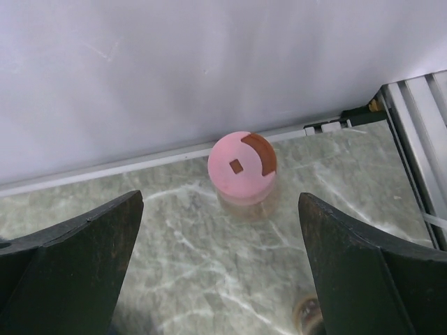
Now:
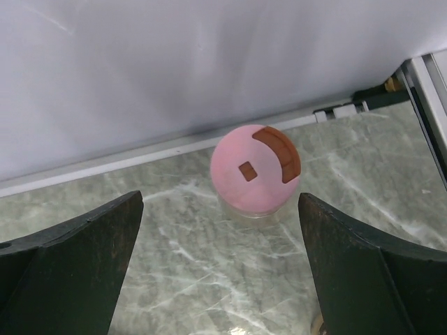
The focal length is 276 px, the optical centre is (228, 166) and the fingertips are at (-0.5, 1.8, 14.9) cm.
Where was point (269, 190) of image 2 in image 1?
[252, 181]
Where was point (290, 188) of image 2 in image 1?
[268, 180]
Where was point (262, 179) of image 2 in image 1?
[247, 172]
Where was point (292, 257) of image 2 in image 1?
[279, 250]
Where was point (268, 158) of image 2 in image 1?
[252, 156]
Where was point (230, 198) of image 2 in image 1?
[222, 187]
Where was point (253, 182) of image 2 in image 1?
[239, 175]
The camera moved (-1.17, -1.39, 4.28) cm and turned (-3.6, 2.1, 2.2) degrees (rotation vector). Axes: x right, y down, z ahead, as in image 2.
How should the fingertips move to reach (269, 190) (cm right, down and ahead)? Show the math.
Same point in image 1: (252, 181)
Lens distortion: small
Corrected for the turn = (252, 181) rotated by (3.6, -2.1, -2.2) degrees = (242, 163)
Shift in x = 242 − 269 = -27 px
Pixels from centre = 242 − 228 = 14 px
Depth = (focal length × move right − pixels from centre × move ahead) / shift = (276 × (-1.17) − 14 × 4.28) / (-27) = (-322.92 − 59.92) / (-27) = -382.84 / (-27) = 14.2 cm
Right of the camera = (x − centre x) × depth / focal length = (269 − 228) × 14.2 / 276 = 2.1 cm
Down from the camera = (y − centre y) × depth / focal length = (190 − 166) × 14.2 / 276 = 1.2 cm
From the fingertips = (right, down, depth) − fingertips = (2.1, 1.2, 14.2) − (-0.5, 1.8, 14.9) = (2.6, -0.6, -0.7) cm
Would the fingertips close on that exact spot? maybe
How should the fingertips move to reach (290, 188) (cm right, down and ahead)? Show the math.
Same point in image 1: (268, 180)
Lens distortion: small
Corrected for the turn = (268, 180) rotated by (3.6, -2.1, -2.2) degrees = (258, 161)
Shift in x = 258 − 290 = -32 px
Pixels from centre = 258 − 228 = 30 px
Depth = (focal length × move right − pixels from centre × move ahead) / shift = (276 × (-1.17) − 30 × 4.28) / (-32) = (-322.92 − 128.4) / (-32) = -451.32 / (-32) = 14.1 cm
Right of the camera = (x − centre x) × depth / focal length = (290 − 228) × 14.1 / 276 = 3.2 cm
Down from the camera = (y − centre y) × depth / focal length = (188 − 166) × 14.1 / 276 = 1.1 cm
From the fingertips = (right, down, depth) − fingertips = (3.2, 1.1, 14.1) − (-0.5, 1.8, 14.9) = (3.7, -0.7, -0.8) cm
Would the fingertips close on that exact spot? maybe
